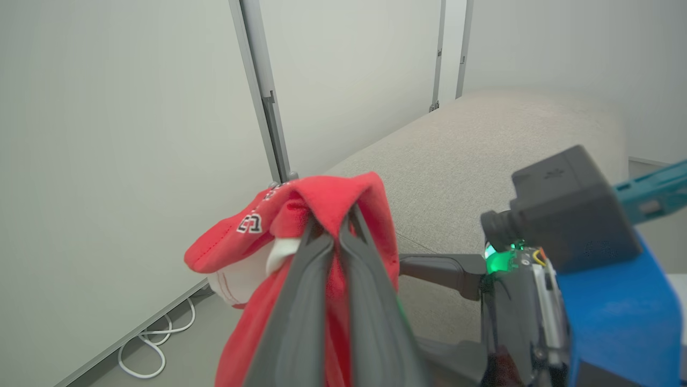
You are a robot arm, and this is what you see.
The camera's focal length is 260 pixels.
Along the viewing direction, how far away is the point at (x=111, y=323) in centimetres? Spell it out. fifty-five centimetres
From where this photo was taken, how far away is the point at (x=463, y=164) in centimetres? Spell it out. fifty-two centimetres
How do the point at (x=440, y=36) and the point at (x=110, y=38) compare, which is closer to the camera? the point at (x=110, y=38)
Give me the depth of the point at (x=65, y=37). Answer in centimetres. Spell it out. thirty-nine centimetres
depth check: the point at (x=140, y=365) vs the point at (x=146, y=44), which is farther the point at (x=140, y=365)
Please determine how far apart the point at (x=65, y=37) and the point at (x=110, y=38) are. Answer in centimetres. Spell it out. six centimetres
